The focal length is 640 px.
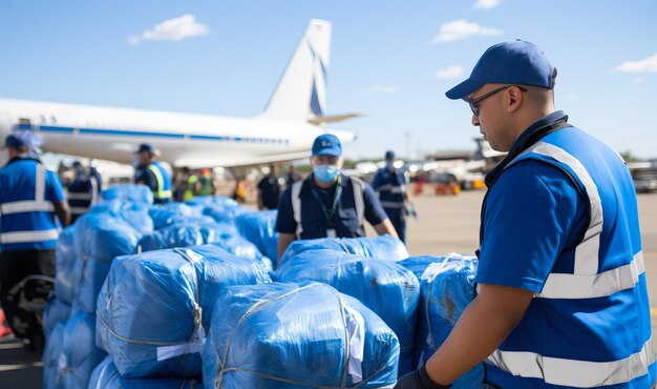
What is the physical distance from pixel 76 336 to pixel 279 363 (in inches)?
96.7

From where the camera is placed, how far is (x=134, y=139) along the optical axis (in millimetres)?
27125

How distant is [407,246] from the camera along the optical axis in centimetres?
1279

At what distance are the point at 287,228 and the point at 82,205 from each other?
753 cm

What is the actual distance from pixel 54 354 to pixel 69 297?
0.88 meters

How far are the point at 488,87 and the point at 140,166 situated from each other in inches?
330

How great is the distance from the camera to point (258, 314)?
236 centimetres

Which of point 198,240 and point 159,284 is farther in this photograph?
point 198,240

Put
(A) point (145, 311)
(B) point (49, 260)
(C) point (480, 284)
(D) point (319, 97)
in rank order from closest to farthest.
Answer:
(C) point (480, 284), (A) point (145, 311), (B) point (49, 260), (D) point (319, 97)

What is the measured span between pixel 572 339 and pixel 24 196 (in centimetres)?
555

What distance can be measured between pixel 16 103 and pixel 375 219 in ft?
78.6

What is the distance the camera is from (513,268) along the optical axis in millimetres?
1545

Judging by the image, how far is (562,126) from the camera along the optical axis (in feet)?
5.80

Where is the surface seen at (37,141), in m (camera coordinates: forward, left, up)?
(6.18, 2.83, 0.52)

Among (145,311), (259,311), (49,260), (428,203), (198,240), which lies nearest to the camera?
(259,311)

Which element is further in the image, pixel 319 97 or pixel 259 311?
pixel 319 97

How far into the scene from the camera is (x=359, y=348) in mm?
2363

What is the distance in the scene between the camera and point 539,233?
5.05 ft

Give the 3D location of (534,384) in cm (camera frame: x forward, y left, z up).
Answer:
(172, -56, -51)

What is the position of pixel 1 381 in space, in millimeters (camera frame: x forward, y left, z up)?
(5180, 2663, -1518)

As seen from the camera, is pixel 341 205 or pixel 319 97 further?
pixel 319 97

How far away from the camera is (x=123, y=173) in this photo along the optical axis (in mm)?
41969

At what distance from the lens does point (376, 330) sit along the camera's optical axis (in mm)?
2436
